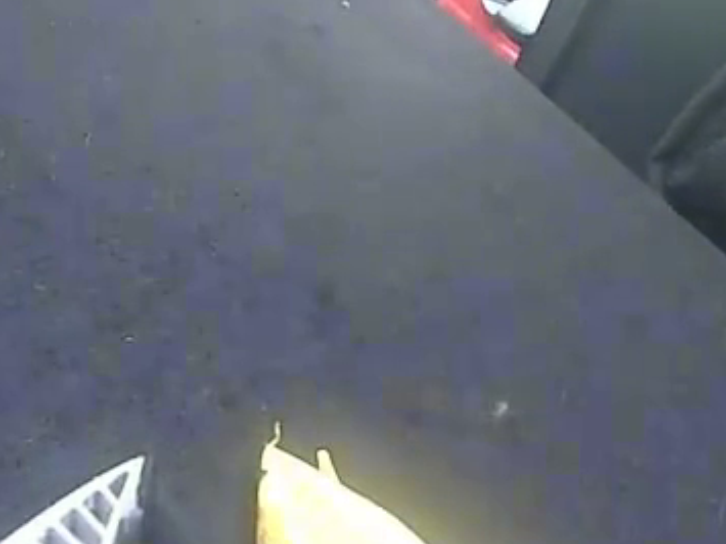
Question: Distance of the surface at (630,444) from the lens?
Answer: 33.4 cm.

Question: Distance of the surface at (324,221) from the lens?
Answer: 35.0 cm.

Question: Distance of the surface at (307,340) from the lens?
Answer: 30.1 cm.

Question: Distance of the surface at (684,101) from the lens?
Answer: 63.0 cm.

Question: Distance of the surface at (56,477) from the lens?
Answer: 22.7 cm.

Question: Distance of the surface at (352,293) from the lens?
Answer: 32.7 cm.

